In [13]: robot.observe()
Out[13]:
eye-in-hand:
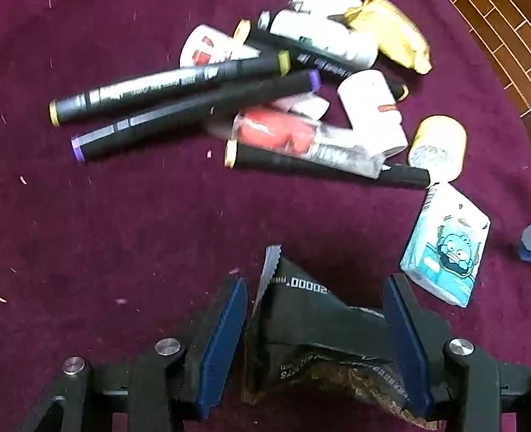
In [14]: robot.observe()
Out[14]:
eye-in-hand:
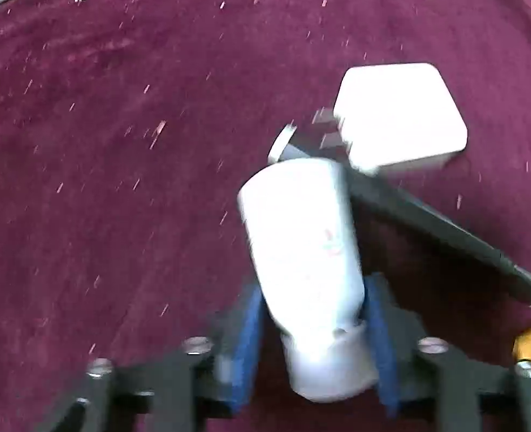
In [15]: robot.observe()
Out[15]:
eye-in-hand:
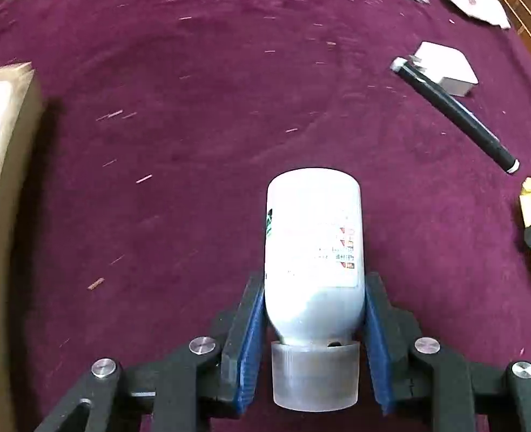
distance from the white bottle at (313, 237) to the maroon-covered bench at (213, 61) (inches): 7.3
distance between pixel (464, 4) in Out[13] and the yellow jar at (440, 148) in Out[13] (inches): 32.6
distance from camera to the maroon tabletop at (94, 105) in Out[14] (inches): 6.1
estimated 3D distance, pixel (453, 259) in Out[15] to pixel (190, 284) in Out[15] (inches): 6.6
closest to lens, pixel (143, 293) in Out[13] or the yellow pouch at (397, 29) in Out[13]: pixel (143, 293) in Out[13]
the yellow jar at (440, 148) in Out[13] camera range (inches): 8.1
